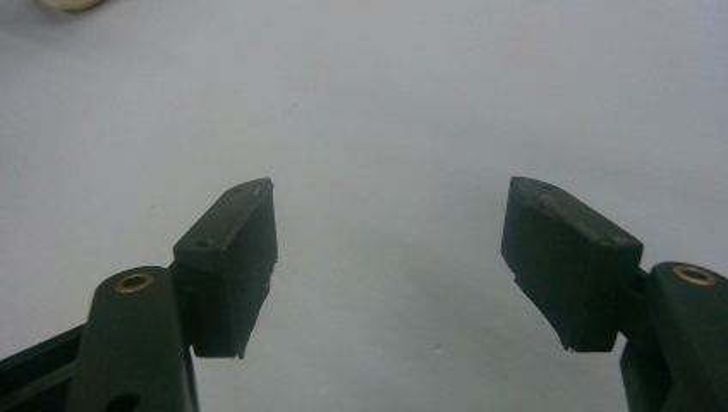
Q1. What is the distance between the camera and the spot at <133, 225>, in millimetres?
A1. About 167 millimetres.

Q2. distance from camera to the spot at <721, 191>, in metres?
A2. About 0.145 metres.

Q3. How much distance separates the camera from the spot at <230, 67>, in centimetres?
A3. 20.9 centimetres.

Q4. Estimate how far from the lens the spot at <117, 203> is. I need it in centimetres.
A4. Roughly 17.3 centimetres.

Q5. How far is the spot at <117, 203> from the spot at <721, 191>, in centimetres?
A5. 25.7 centimetres or so.

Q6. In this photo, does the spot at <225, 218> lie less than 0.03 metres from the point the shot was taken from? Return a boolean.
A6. False

